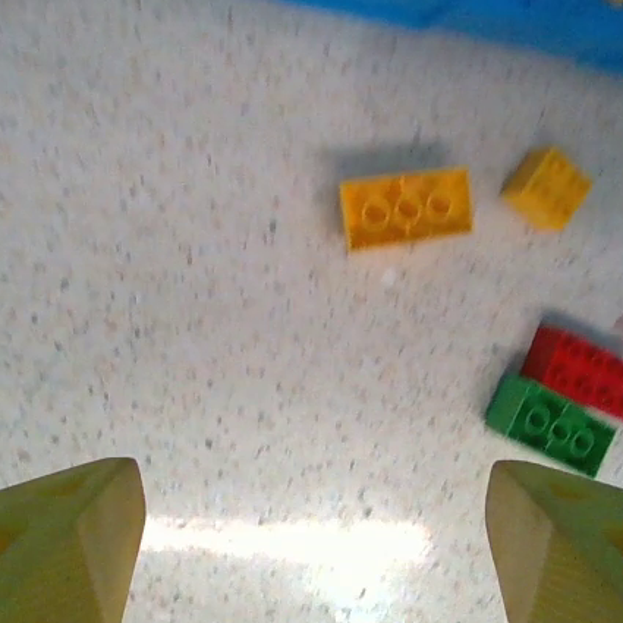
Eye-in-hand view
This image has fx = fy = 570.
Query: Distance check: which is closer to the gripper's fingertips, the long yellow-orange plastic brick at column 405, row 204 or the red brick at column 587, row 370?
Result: the long yellow-orange plastic brick
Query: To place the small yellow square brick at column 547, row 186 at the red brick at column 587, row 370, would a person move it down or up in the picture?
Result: down
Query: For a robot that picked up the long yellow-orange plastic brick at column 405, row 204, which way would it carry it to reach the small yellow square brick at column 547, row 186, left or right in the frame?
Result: right
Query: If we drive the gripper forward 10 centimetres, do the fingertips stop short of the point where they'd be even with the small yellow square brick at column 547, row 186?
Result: yes
